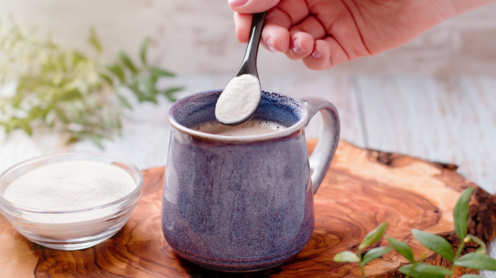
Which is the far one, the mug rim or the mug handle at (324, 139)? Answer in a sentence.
Ranking the mug rim and the mug handle at (324, 139) by depth, the farther comes out as the mug handle.
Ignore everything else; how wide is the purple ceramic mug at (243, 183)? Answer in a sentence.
The width of the purple ceramic mug at (243, 183) is 11 cm.
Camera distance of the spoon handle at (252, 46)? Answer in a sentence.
The distance between the camera and the spoon handle at (252, 46) comes out to 52 cm.
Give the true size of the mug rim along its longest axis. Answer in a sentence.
The overall length of the mug rim works out to 8 cm.
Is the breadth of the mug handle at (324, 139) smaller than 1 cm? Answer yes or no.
No.
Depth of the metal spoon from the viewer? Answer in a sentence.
The camera sees the metal spoon at a depth of 48 cm.
